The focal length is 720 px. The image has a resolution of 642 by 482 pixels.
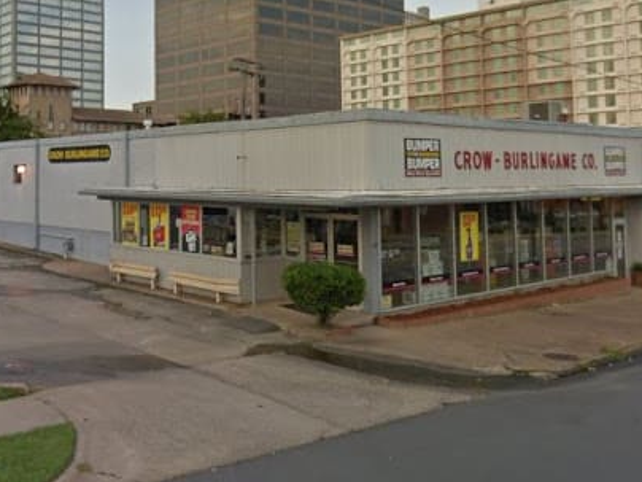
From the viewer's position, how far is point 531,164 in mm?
21101

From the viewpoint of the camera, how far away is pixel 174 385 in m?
11.0

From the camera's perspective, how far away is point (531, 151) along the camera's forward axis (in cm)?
2110

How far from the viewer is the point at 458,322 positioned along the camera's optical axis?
17224 millimetres

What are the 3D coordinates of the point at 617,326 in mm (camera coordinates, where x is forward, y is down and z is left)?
(16923, 1970, -6801)

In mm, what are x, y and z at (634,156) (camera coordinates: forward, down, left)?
(25689, -2955, -10948)

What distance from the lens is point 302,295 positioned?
15.5 metres

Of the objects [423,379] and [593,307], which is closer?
[423,379]

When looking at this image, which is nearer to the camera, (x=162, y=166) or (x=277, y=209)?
(x=277, y=209)

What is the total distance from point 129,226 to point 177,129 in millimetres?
3525

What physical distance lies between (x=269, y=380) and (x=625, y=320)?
406 inches

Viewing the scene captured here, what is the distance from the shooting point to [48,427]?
8.50 meters

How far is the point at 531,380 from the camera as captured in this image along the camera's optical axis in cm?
1212

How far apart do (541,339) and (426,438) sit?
23.9ft

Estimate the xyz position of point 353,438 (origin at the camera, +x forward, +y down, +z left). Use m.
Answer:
(8.82, 2.40, -0.39)

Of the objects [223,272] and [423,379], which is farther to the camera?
[223,272]

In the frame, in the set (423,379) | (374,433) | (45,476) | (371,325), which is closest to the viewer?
(45,476)

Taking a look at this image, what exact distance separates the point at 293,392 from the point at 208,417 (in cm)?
187

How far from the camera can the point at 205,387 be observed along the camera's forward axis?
36.1ft

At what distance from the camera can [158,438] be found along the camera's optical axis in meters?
8.48

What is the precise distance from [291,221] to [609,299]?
10013mm

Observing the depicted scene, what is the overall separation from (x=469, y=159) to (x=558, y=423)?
416 inches

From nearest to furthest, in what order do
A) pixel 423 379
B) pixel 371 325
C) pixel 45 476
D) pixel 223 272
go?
pixel 45 476 < pixel 423 379 < pixel 371 325 < pixel 223 272
